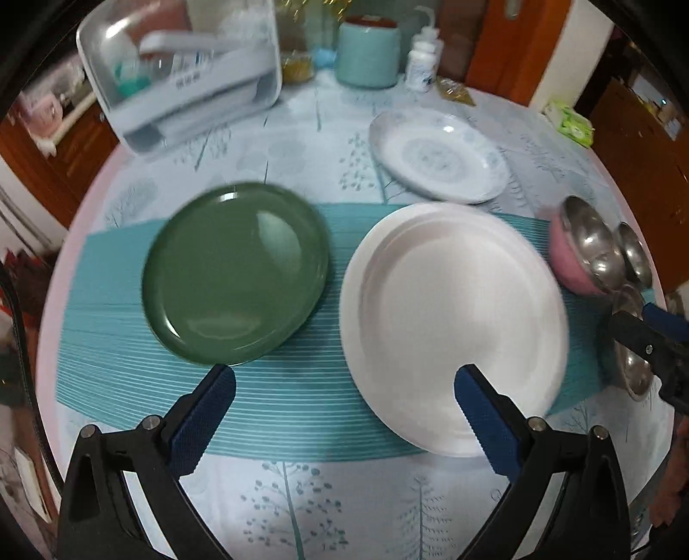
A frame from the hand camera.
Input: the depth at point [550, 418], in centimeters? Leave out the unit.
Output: 17.8
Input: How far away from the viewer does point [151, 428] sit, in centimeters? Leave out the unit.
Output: 6.1
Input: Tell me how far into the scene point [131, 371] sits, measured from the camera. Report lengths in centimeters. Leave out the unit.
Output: 18.1
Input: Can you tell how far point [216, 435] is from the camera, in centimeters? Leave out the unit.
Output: 17.0
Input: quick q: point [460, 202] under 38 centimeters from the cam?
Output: yep
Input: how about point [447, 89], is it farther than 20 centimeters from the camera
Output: yep
